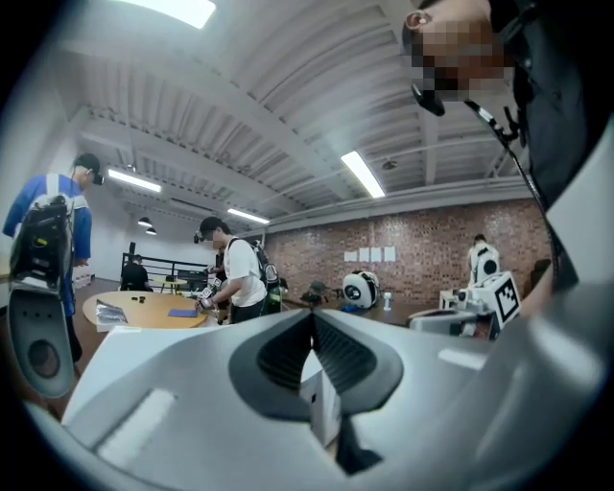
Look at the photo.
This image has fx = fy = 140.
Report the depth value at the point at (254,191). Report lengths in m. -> Approximately 2.938m.
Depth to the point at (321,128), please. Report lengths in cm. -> 163.8cm from the camera.
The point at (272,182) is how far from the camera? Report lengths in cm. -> The point at (272,182) sits about 302.9cm away.
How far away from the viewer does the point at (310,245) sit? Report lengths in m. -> It's roughly 3.959m from the lens.
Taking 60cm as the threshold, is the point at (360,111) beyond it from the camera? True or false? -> True.
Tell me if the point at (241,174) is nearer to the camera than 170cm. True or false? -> False.
